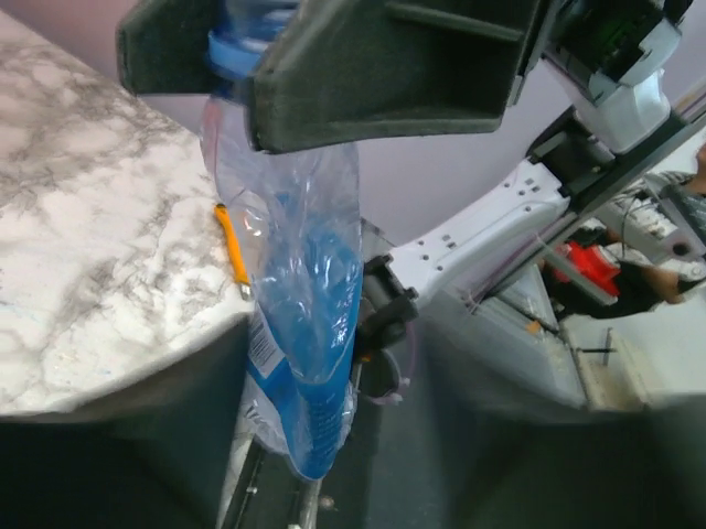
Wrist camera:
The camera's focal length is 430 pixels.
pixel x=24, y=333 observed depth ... 36 cm.
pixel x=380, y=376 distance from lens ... 58 cm.
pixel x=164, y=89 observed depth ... 9 cm.
